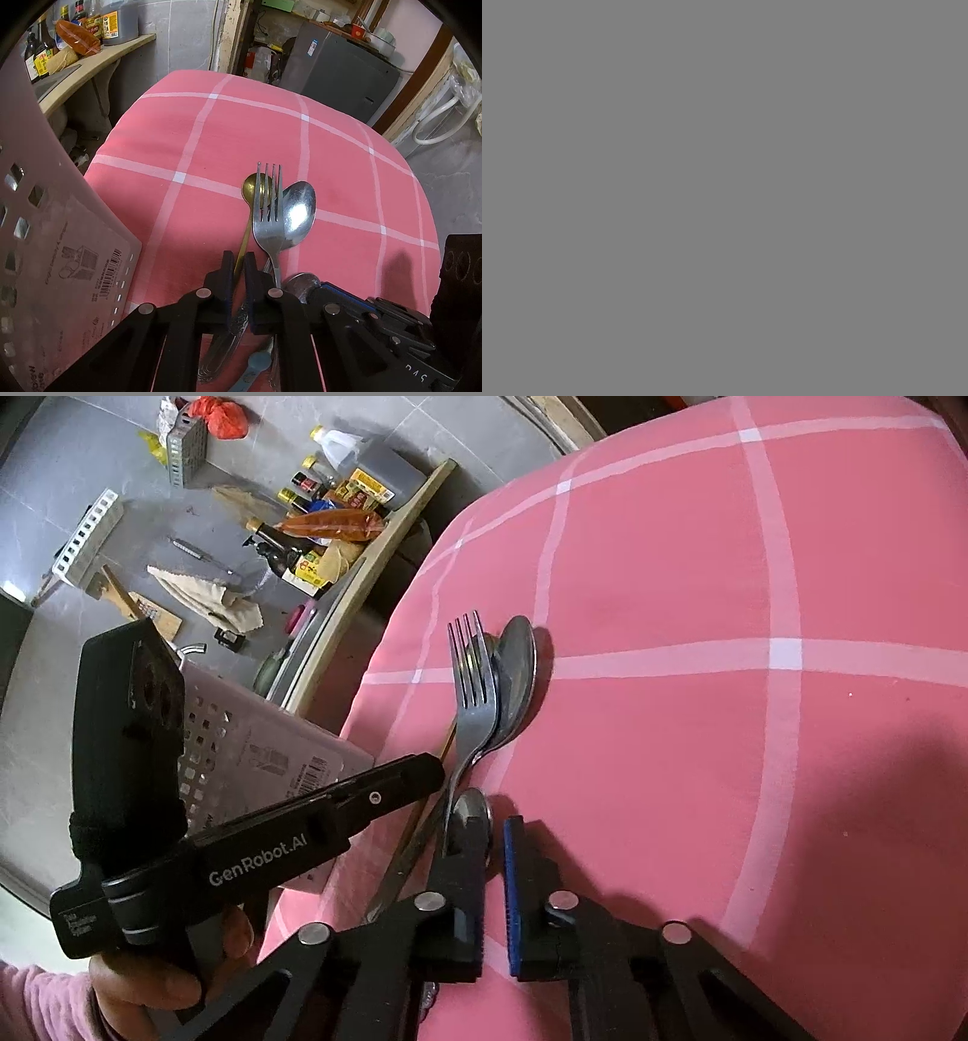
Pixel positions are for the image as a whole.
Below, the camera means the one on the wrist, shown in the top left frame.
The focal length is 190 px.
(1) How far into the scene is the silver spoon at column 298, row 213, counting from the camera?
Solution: 13.4cm
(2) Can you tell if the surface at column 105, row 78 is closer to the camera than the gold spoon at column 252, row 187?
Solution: no
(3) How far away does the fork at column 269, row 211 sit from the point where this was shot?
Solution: 13.7cm
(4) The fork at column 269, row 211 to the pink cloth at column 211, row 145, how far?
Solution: 7.8cm
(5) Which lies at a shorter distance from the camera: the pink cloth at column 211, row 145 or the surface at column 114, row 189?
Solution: the surface at column 114, row 189
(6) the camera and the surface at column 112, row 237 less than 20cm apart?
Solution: yes
